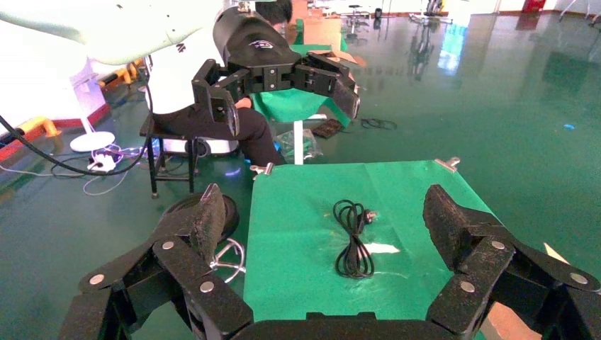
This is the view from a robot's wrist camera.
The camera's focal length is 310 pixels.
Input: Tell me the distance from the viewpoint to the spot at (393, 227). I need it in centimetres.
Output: 72.2 cm
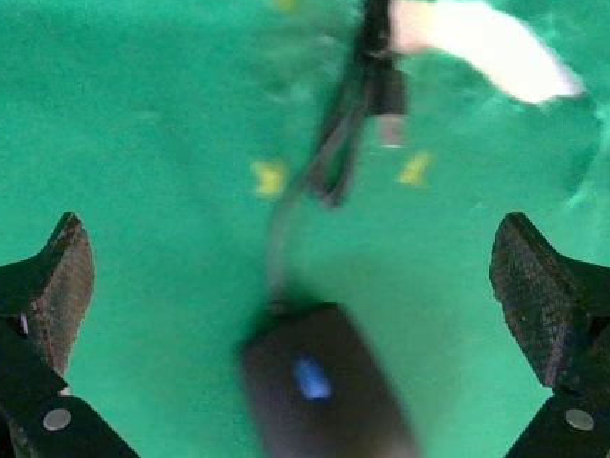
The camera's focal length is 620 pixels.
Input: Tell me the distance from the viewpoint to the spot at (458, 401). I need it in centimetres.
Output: 28.8 cm
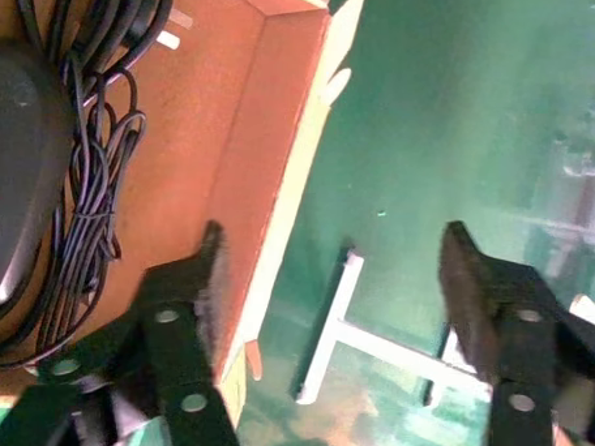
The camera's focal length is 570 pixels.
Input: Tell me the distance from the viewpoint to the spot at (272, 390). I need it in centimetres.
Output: 156.7 cm
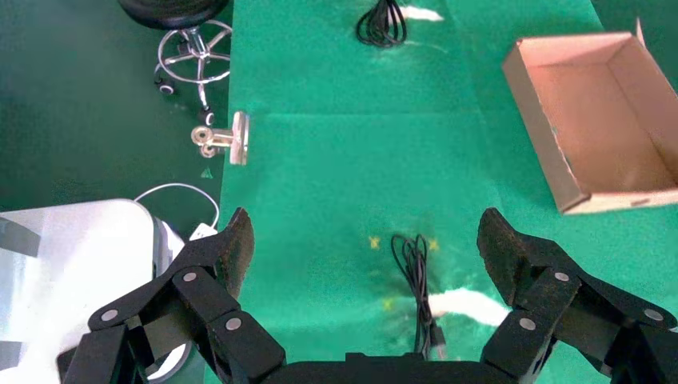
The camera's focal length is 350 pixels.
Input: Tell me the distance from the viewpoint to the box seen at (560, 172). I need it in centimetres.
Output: 40.9 cm
